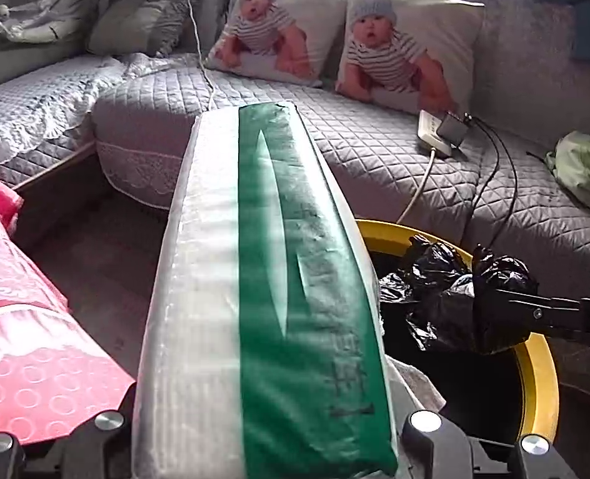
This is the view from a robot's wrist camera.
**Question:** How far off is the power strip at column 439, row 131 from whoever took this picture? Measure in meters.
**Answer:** 0.751 m

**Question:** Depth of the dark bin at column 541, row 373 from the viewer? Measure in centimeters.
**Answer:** 23.2 cm

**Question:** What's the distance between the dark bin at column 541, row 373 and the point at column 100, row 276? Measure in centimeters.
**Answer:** 104.0 cm

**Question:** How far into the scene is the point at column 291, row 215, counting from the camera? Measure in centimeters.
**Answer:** 10.1 cm

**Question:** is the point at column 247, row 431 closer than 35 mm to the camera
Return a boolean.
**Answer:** false

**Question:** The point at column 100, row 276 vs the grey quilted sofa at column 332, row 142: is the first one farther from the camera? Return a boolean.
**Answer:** true

